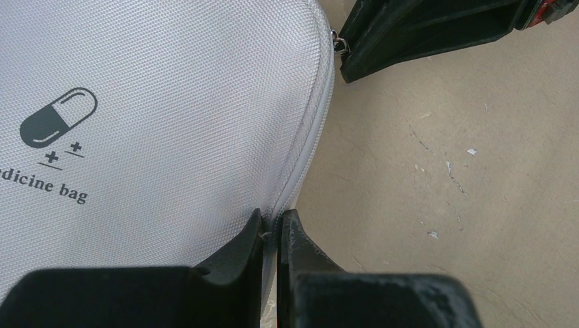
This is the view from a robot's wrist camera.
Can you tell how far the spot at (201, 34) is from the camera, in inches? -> Close to 5.6 in.
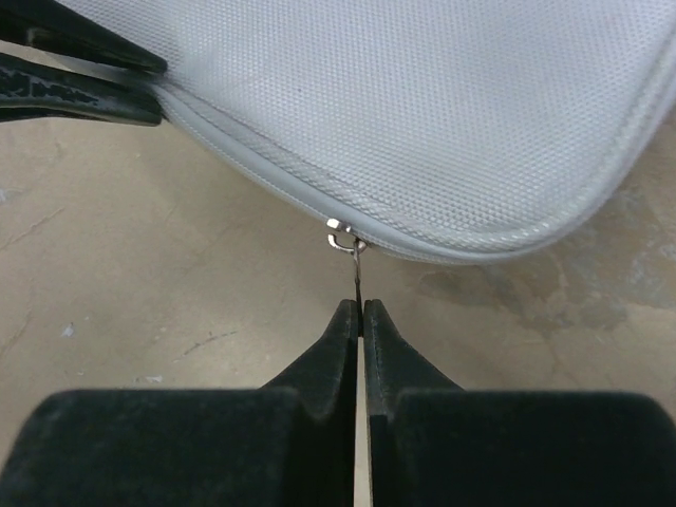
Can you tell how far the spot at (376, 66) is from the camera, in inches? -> Close to 5.5 in.
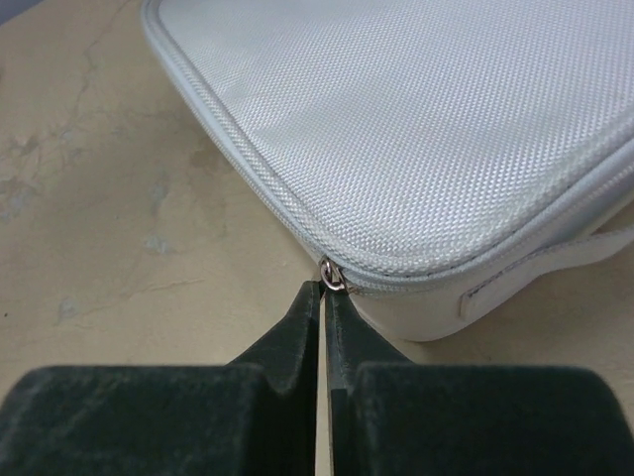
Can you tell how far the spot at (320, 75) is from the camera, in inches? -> Close to 6.5 in.
